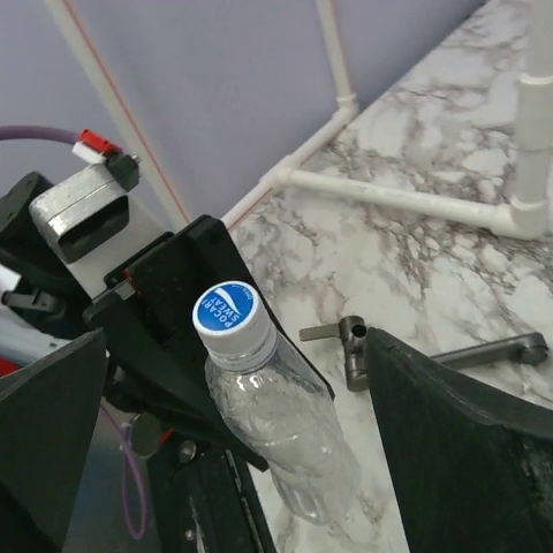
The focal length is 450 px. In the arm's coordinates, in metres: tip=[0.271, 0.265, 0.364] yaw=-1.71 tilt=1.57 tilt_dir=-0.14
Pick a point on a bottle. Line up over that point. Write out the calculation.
Bottle: pixel (273, 400)
Going straight down, the gripper lands at: (490, 528)
Error right in the picture ≈ -0.022 m
Error up in the picture ≈ 0.007 m
Picture right, in the arm's axes = (cos(yaw), sin(yaw)) = (cos(-1.71), sin(-1.71)) = (-0.139, -0.990)
Picture up, in the arm's axes = (-sin(yaw), cos(yaw)) = (0.990, -0.139)
Move = error right × picture right + error up × picture up = -0.022 × (-0.139, -0.990) + 0.007 × (0.990, -0.139) = (0.010, 0.021) m
New position = tip + move = (0.271, 0.265) + (0.010, 0.021) = (0.281, 0.286) m
Length of the move = √(0.010² + 0.021²) = 0.023 m
Already lined up (within 0.02 m)? 0.023 ≥ 0.02, so no
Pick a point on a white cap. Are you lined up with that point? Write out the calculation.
White cap: pixel (232, 322)
Going straight down, the gripper lands at: (490, 528)
Error right in the picture ≈ -0.014 m
Error up in the picture ≈ 0.021 m
Picture right, in the arm's axes = (cos(yaw), sin(yaw)) = (cos(-1.71), sin(-1.71)) = (-0.139, -0.990)
Picture up, in the arm's axes = (-sin(yaw), cos(yaw)) = (0.990, -0.139)
Move = error right × picture right + error up × picture up = -0.014 × (-0.139, -0.990) + 0.021 × (0.990, -0.139) = (0.023, 0.011) m
New position = tip + move = (0.271, 0.265) + (0.023, 0.011) = (0.294, 0.276) m
Length of the move = √(0.023² + 0.011²) = 0.025 m
Lined up (within 0.02 m)? 0.025 ≥ 0.02, so no
